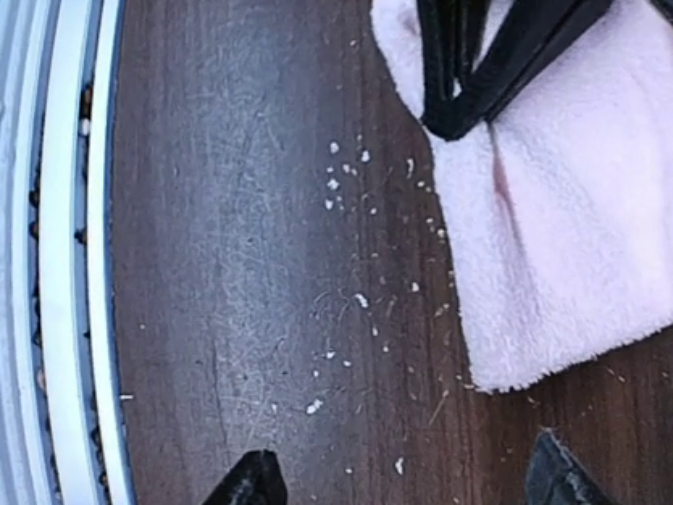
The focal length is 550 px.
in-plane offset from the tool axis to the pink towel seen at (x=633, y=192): 8.7 centimetres right, then 0.6 centimetres up
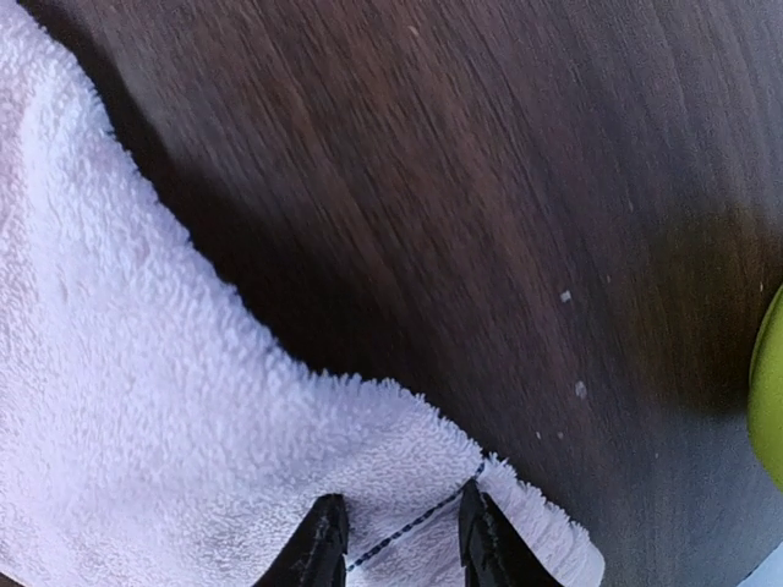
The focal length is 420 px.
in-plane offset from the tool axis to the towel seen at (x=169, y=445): 5.1 centimetres left, then 2.6 centimetres up
